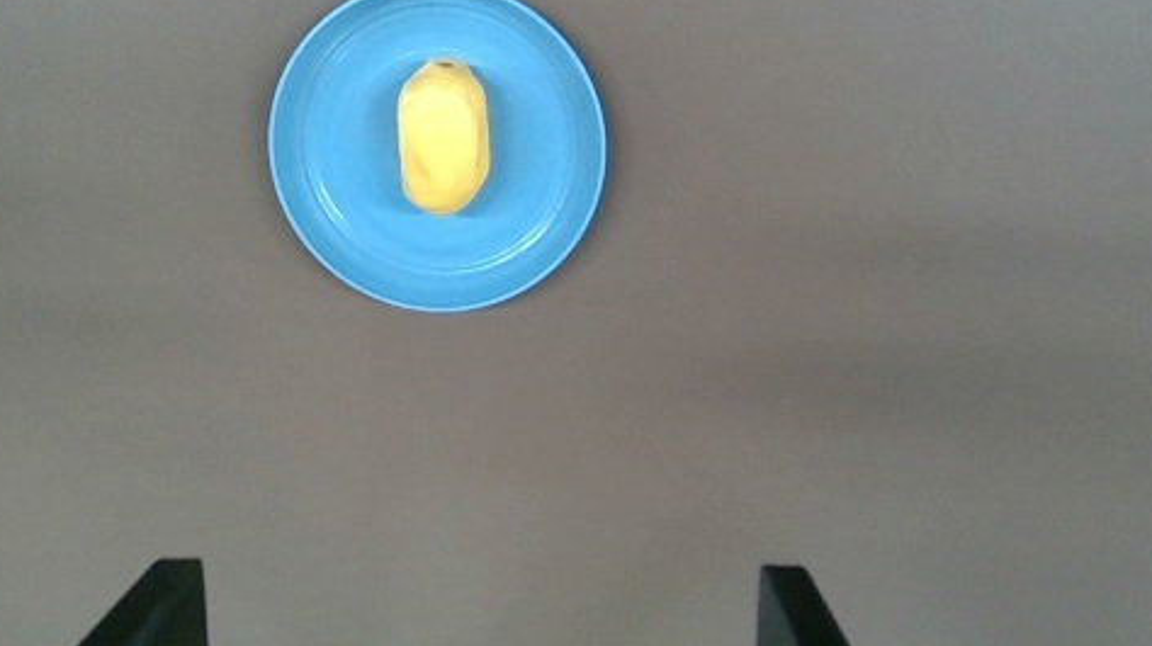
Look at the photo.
What's the grasp width for the potato?
[a] 9.8 cm
[b] 5.0 cm
b
Could you tell me how long the potato is in the real world?
[a] 8.5 cm
[b] 13.5 cm
[c] 5.4 cm
a
how far is the potato @ (443, 134) from the plate @ (317, 202) in real life
[a] 20.6 cm
[b] 10.6 cm
[c] 40.2 cm
b
